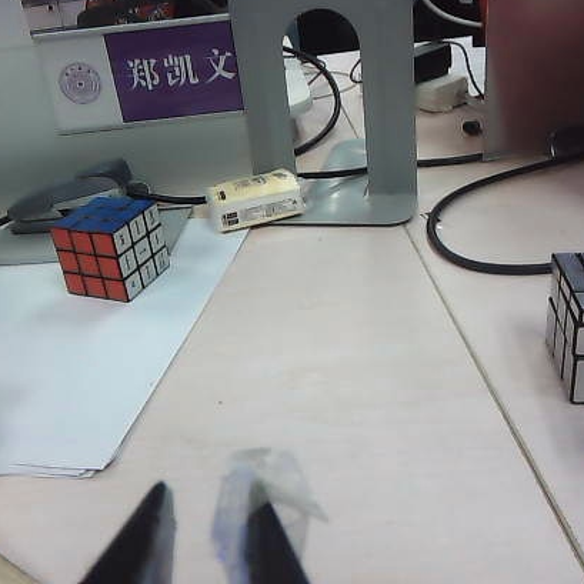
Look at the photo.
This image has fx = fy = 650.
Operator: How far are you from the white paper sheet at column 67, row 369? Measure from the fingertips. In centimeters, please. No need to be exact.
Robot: 34 centimetres
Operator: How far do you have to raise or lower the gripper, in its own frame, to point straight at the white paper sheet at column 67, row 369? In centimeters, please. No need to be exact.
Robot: 20 centimetres down
